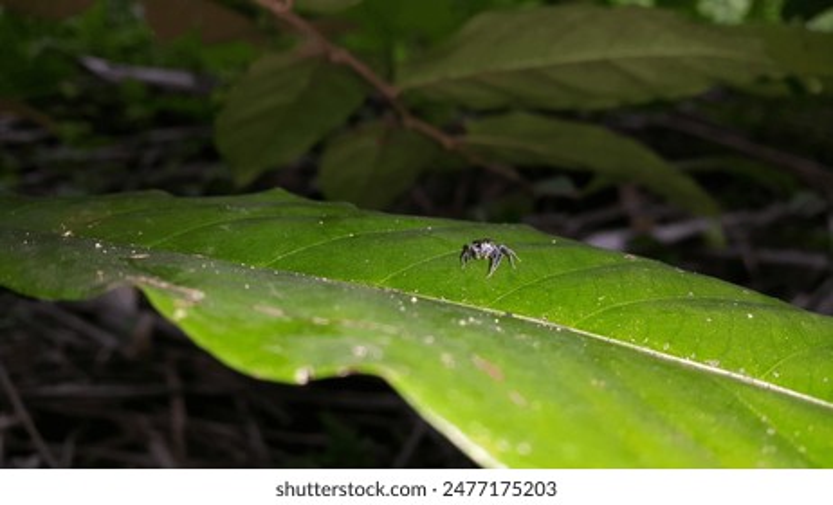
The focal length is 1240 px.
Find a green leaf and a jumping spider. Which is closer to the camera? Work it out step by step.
Green leaf: pixel (583, 154), depth ≈ 25.4 cm
Jumping spider: pixel (487, 253), depth ≈ 16.7 cm
Depths: 16.7 < 25.4
Closer to the camera: jumping spider
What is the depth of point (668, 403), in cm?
14.5
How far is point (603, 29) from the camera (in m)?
0.23
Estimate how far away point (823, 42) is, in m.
0.22
